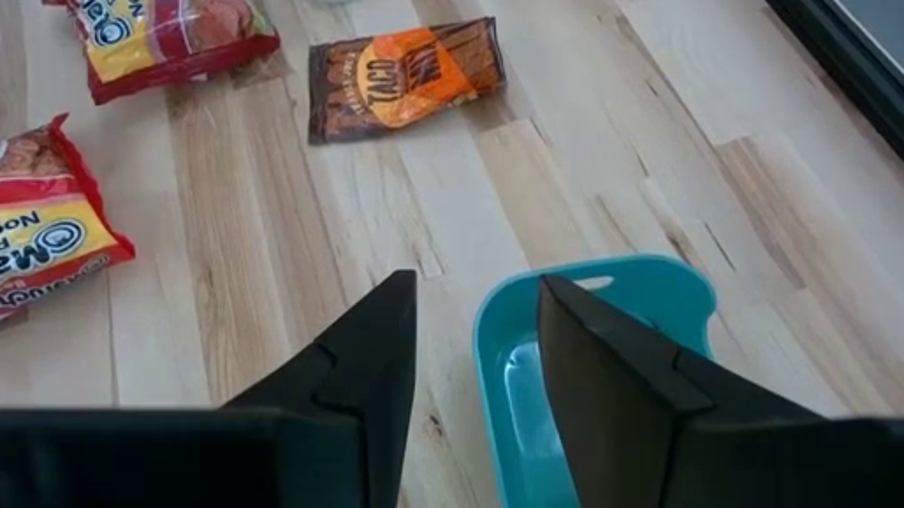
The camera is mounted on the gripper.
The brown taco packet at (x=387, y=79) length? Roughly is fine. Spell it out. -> twelve centimetres
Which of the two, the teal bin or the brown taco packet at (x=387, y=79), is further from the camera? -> the brown taco packet
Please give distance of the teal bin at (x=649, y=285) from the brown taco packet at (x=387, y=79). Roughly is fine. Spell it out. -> twenty centimetres
